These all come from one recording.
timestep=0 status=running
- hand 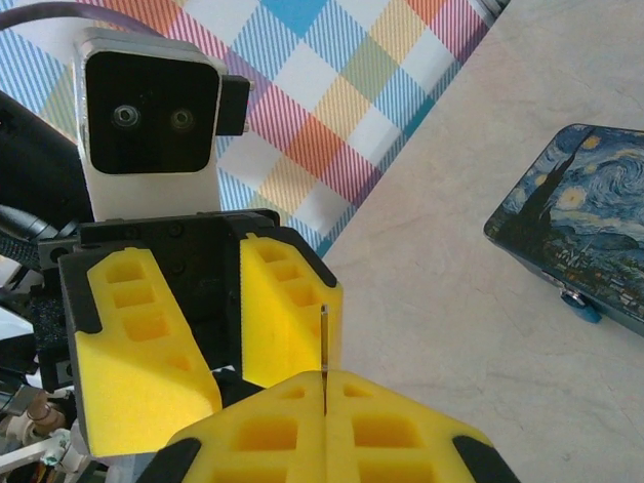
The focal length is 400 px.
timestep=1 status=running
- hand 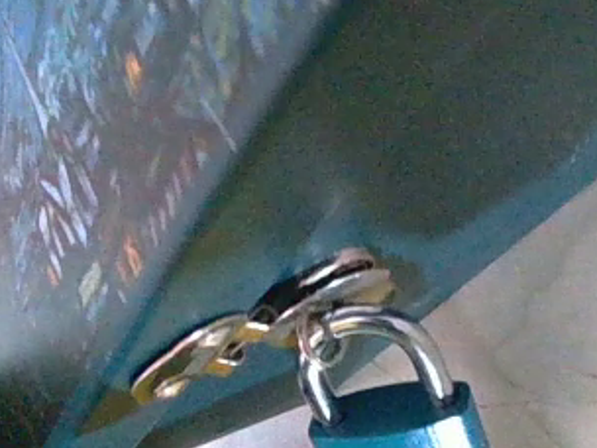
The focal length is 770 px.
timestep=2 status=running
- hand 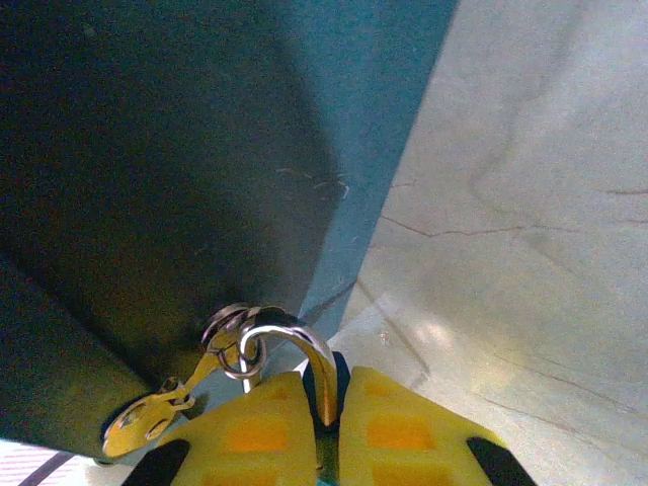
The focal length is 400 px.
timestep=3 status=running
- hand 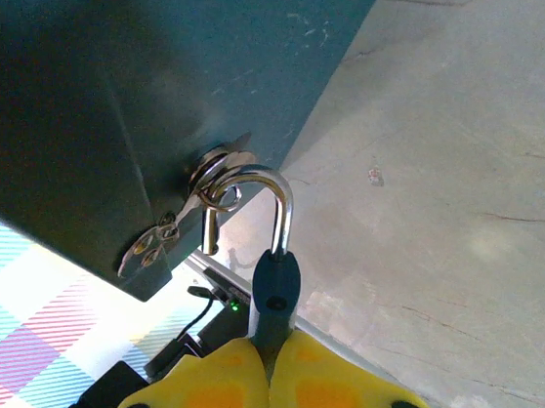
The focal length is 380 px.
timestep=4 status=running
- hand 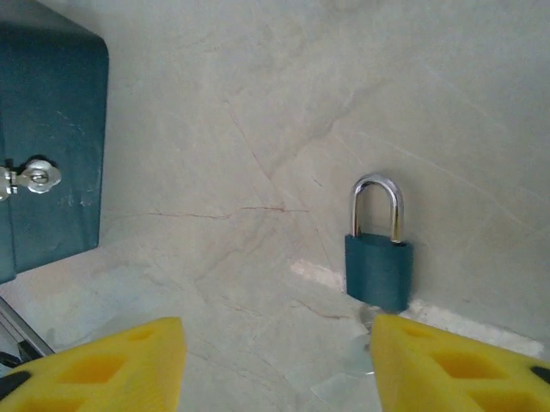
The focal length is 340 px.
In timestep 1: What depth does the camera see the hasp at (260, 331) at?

9.9 cm.

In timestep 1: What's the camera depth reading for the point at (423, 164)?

8.3 cm.

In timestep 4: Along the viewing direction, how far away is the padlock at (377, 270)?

12.1 cm.

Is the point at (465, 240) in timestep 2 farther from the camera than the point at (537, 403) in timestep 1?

No.

